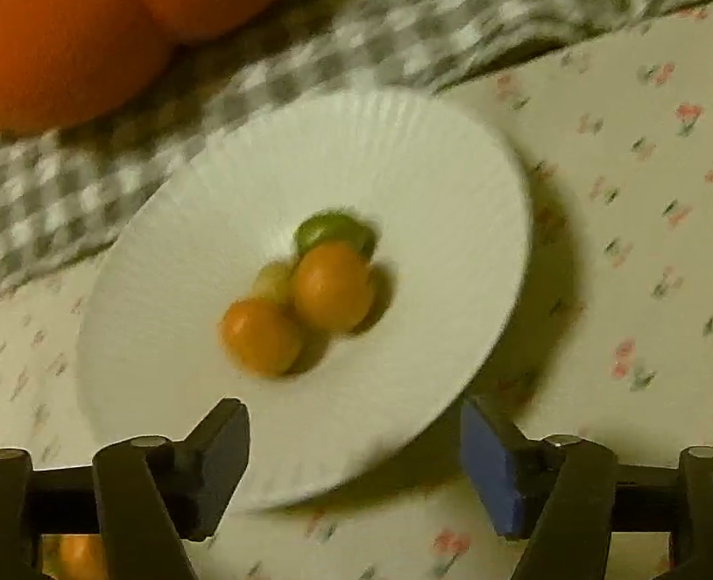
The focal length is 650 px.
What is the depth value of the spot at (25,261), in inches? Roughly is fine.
16 in.
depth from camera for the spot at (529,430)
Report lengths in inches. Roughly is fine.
9 in.
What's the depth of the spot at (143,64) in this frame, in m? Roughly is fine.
0.35 m.
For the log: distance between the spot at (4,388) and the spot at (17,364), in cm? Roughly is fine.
2 cm.
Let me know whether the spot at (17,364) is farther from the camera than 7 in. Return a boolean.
True
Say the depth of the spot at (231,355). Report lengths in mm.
271 mm.
